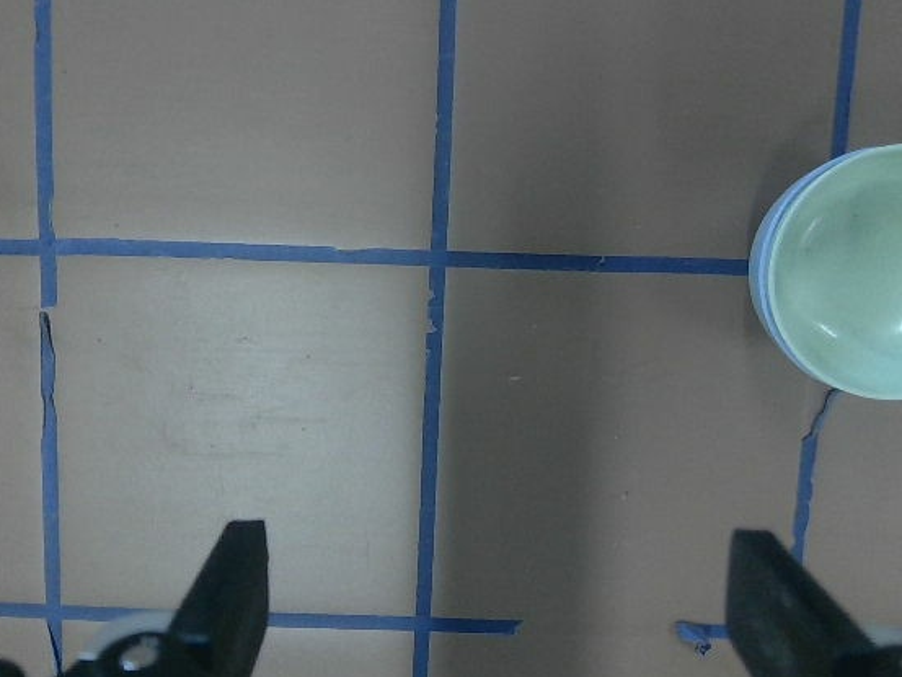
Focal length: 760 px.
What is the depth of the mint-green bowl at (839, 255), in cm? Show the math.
Physical span ~ 12.8 cm
Opposite edges: (839, 157), (839, 387)
Span in pixels = 387 - 157 = 230 px
Depth = focal length * physical span / span in pixels = 760 * 12.8 / 230 = 42.3 cm
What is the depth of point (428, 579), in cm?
49.2
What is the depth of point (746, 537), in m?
0.140
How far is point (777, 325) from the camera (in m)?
0.424
